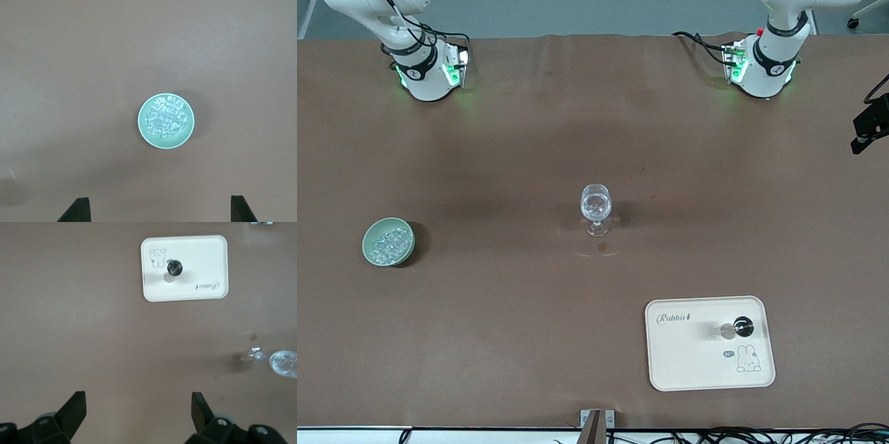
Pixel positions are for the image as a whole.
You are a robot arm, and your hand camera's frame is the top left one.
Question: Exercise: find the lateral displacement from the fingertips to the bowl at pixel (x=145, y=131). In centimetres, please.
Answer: left 6.1 cm

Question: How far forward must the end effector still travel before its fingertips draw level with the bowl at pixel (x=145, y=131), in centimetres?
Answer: 42.9 cm

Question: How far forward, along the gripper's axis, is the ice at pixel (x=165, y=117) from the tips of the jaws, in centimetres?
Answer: 43.6 cm

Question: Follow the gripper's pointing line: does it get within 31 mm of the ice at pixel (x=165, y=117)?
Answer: yes

